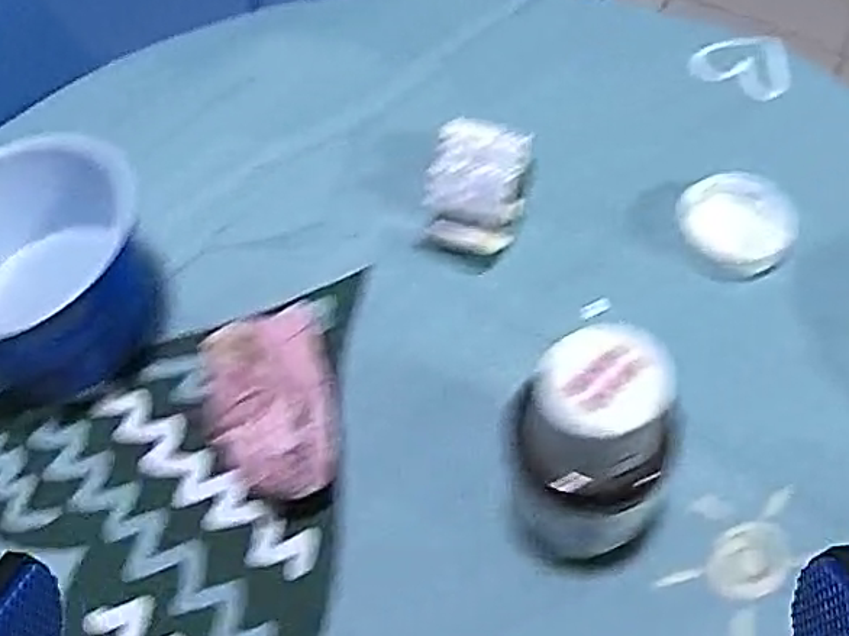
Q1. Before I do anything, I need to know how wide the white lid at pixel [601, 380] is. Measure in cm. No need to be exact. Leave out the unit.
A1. 3

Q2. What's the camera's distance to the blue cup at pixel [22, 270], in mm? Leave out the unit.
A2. 314

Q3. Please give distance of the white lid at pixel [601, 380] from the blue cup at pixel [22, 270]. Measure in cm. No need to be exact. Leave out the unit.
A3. 22

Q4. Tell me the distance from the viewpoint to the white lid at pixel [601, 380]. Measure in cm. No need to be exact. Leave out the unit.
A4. 21

